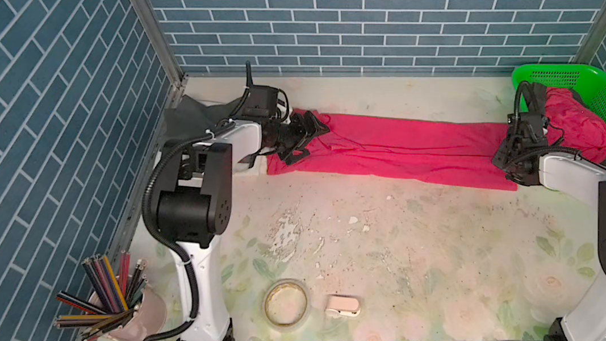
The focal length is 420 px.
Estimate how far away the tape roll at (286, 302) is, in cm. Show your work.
Edges: (271, 286), (301, 317)
Real size: about 8.5 cm
Size in the image = sqrt((301 - 271)^2 + (317 - 286)^2) = 43 px
Depth = focal length * real size / size in the image = 420 * 8.5 / 43 = 83.0 cm
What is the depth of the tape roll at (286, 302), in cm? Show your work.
Edges: (271, 317), (301, 286)
Real size: about 8.1 cm
Size in the image = sqrt((301 - 271)^2 + (317 - 286)^2) = 43 px
Depth = focal length * real size / size in the image = 420 * 8.1 / 43 = 79.1 cm
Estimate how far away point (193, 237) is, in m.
0.568
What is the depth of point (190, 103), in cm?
107.9
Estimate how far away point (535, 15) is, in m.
1.116
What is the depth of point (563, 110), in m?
1.048
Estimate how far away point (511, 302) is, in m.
0.836
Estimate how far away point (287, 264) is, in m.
0.883
